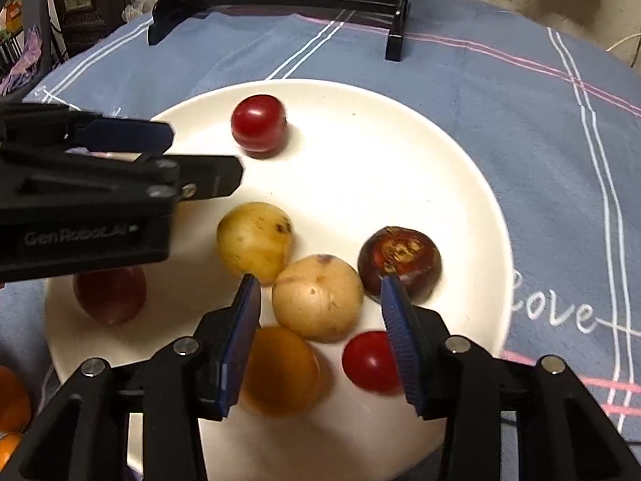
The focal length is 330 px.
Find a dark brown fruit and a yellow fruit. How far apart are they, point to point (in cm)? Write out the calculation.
Dark brown fruit: pixel (399, 261), depth ≈ 15.0 cm
Yellow fruit: pixel (255, 242), depth ≈ 15.6 cm
Difference across the image ≈ 6.8 cm
Depth difference = 15.6 - 15.0 = 0.6 cm
Distance = sqrt(difference across the image^2 + depth difference^2) = sqrt(6.8^2 + 0.6^2) = 6.8 cm
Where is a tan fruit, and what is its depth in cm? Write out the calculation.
Position in the image: (318, 299)
Edge pixels: (272, 291), (363, 304)
Size in pixels = sqrt((363 - 272)^2 + (304 - 291)^2) = 92 px
True size ≈ 4.0 cm
Distance = focal length * true size / size in pixels = 330 * 4.0 / 92 = 14.3 cm
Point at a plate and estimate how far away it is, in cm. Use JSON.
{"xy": [436, 169], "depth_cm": 19.2}
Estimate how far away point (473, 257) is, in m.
0.156
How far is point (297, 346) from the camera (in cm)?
12.0
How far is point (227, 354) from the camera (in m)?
0.073
